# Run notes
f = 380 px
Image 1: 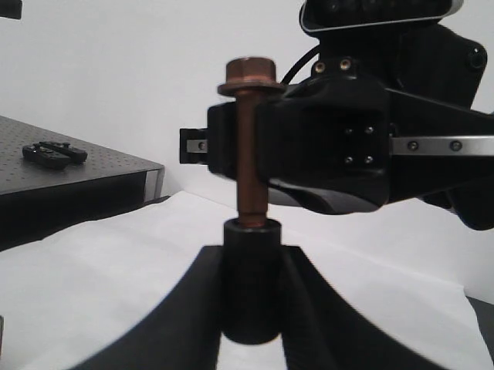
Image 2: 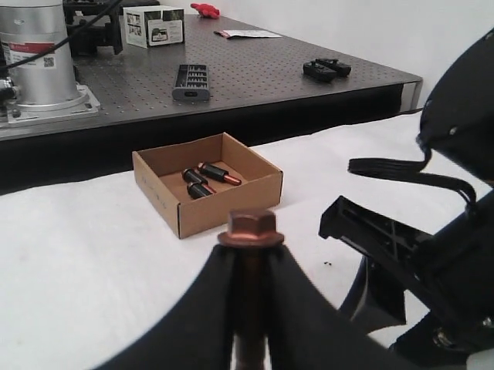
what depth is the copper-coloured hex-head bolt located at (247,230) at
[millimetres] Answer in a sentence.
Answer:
The picture puts the copper-coloured hex-head bolt located at (247,230) at a depth of 108 millimeters.
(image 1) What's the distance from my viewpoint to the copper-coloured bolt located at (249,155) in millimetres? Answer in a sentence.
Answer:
The copper-coloured bolt located at (249,155) sits 108 millimeters from the camera.
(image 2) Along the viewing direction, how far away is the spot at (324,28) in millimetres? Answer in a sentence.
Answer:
From the lens, the spot at (324,28) is about 1136 millimeters away.
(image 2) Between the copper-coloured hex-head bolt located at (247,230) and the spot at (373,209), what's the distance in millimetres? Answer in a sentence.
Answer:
A straight line from the copper-coloured hex-head bolt located at (247,230) to the spot at (373,209) would be 429 millimeters long.
